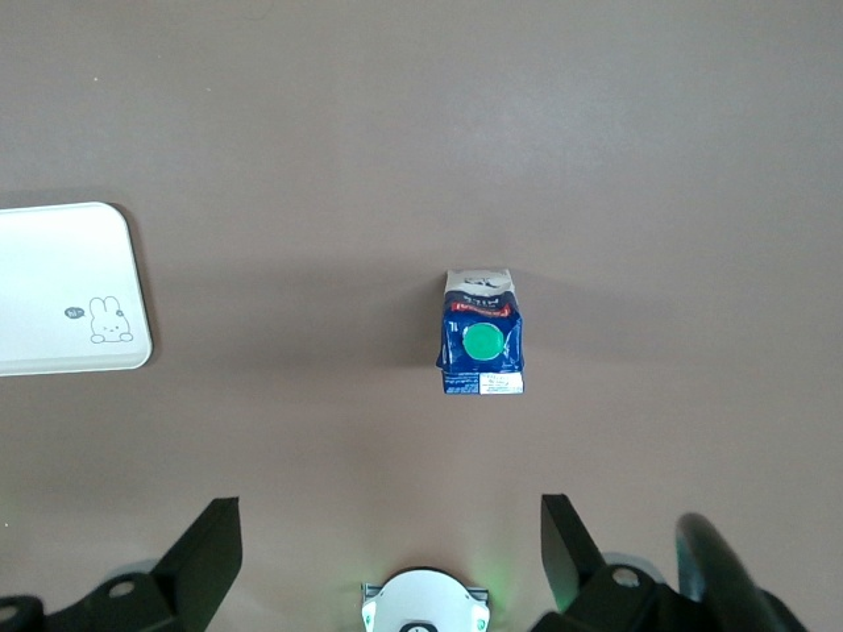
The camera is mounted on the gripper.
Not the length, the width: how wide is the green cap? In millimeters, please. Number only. 35
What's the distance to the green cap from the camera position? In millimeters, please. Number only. 447
